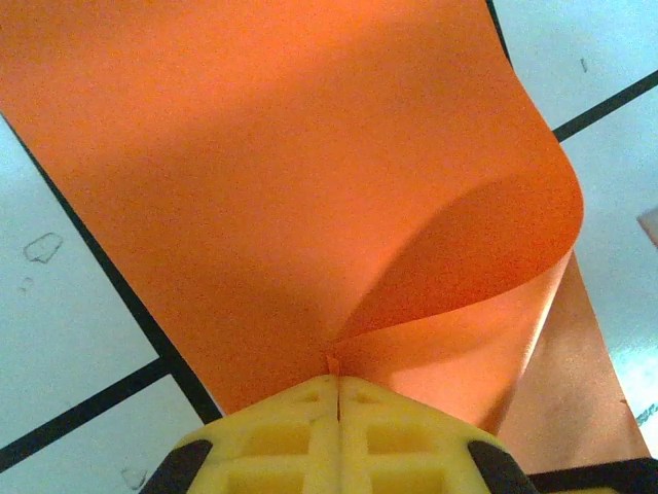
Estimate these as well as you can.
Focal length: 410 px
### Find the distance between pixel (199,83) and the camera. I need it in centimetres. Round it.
About 8 centimetres.

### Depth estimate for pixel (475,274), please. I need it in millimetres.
About 98 millimetres.

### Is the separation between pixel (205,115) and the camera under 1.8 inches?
Nope.

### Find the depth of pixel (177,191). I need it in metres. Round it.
About 0.08 metres.

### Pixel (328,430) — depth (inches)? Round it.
About 3 inches.

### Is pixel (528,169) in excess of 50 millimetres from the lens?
Yep.

